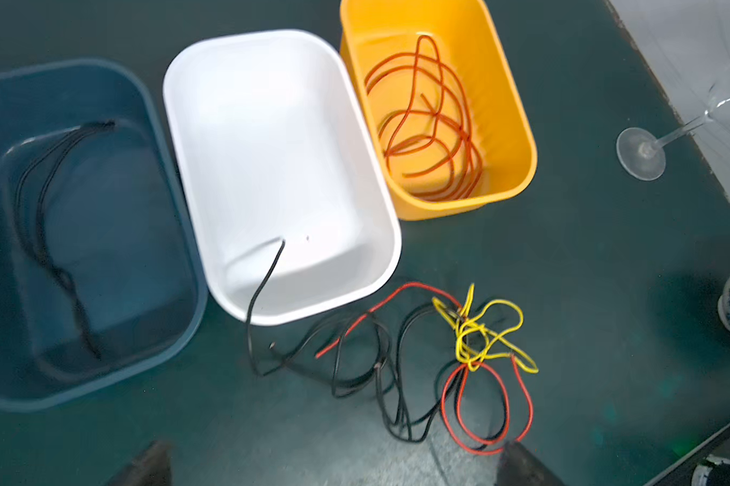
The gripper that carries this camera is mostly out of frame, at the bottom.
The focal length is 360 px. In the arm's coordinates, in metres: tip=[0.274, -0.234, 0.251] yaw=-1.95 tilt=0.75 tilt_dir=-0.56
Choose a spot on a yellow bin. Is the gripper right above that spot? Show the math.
Yellow bin: pixel (396, 8)
Spot straight below the gripper: (284, 396)
Error right in the picture ≈ 0.115 m
Error up in the picture ≈ 0.385 m
Picture right, in the arm's axes = (cos(yaw), sin(yaw)) = (cos(-1.95), sin(-1.95)) = (-0.370, -0.929)
Picture up, in the arm's axes = (-sin(yaw), cos(yaw)) = (0.929, -0.370)
Move = error right * picture right + error up * picture up = 0.115 * (-0.370, -0.929) + 0.385 * (0.929, -0.370) = (0.315, -0.249) m
New position = tip + move = (0.274, -0.234) + (0.315, -0.249) = (0.589, -0.483) m
Distance to move = sqrt(0.315^2 + (-0.249)^2) = 0.402 m
Lined up (within 0.02 m)? 0.402 >= 0.02, so no
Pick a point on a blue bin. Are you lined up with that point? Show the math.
Blue bin: pixel (117, 225)
Spot straight below the gripper: (284, 396)
Error right in the picture ≈ -0.156 m
Error up in the picture ≈ 0.142 m
Picture right, in the arm's axes = (cos(yaw), sin(yaw)) = (cos(-1.95), sin(-1.95)) = (-0.370, -0.929)
Picture up, in the arm's axes = (-sin(yaw), cos(yaw)) = (0.929, -0.370)
Move = error right * picture right + error up * picture up = -0.156 * (-0.370, -0.929) + 0.142 * (0.929, -0.370) = (0.190, 0.092) m
New position = tip + move = (0.274, -0.234) + (0.190, 0.092) = (0.464, -0.142) m
Distance to move = sqrt(0.190^2 + 0.092^2) = 0.211 m
Lined up (within 0.02 m)? 0.211 >= 0.02, so no
